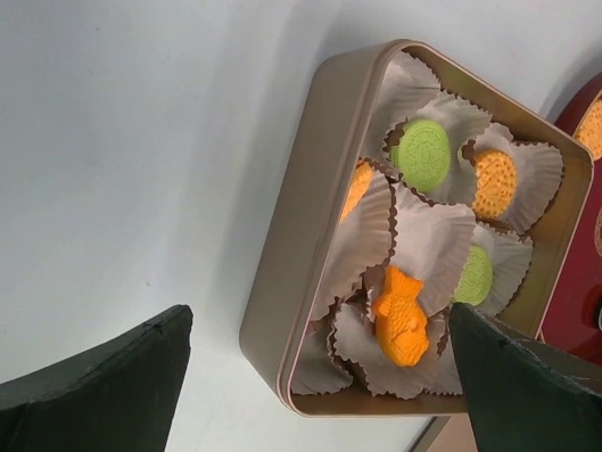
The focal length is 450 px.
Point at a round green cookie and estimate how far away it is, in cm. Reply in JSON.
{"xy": [420, 155], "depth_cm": 26.8}
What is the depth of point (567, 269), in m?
0.394
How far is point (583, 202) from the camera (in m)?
0.285
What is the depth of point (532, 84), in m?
0.318
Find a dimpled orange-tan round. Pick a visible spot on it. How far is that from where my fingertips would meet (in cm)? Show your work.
Where the fingertips would meet: pixel (319, 313), depth ≈ 14.9 cm
Dimpled orange-tan round: pixel (496, 174), depth ≈ 30.1 cm
Ahead = object depth − fingertip depth = 30.1 − 14.9 = 15.2 cm
Right of the fingertips ≈ 11.9 cm
Down from the fingertips ≈ -7.6 cm
Straight-line distance = √(ahead² + right² + down²) = √(15.2² + 11.9² + (-7.6)²) = 20.7 cm
